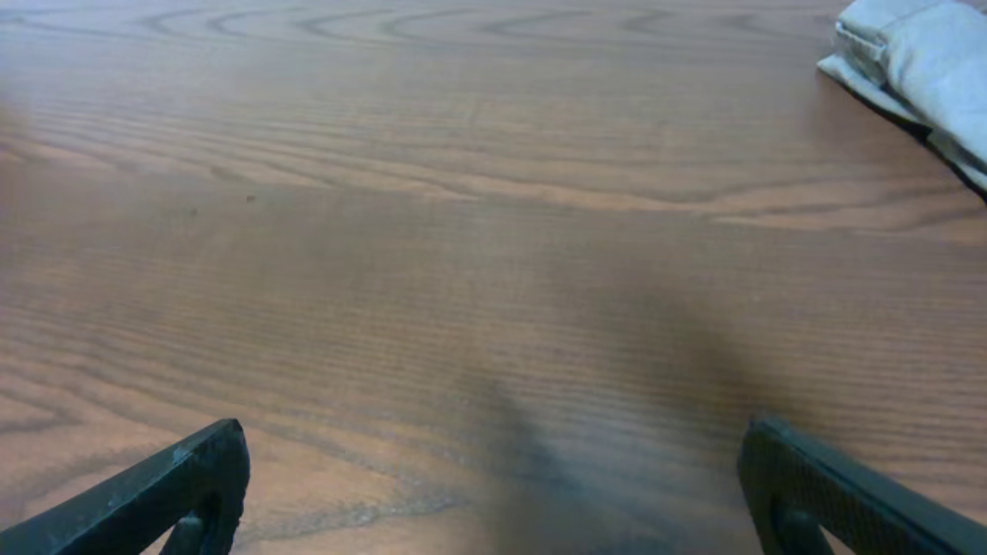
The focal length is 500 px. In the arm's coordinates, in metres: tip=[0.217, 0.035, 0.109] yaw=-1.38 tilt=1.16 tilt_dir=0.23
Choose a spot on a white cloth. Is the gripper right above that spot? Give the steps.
White cloth: at (910, 59)
Where the gripper would land: below the picture
Gap right in the picture: about 0.260 m
Gap up in the picture: about 0.278 m
Picture right, in the arm's axes = (cos(yaw), sin(yaw)) = (cos(-1.38), sin(-1.38)) = (0.190, -0.982)
Picture up, in the arm's axes = (-sin(yaw), cos(yaw)) = (0.982, 0.190)
Move = gap right * picture right + gap up * picture up = 0.260 * (0.190, -0.982) + 0.278 * (0.982, 0.190) = (0.322, -0.202) m
New position = tip + move = (0.217, 0.035) + (0.322, -0.202) = (0.539, -0.167) m
Length of the move = sqrt(0.322^2 + (-0.202)^2) = 0.380 m
Lined up (within 0.02 m)? 0.380 >= 0.02, so no
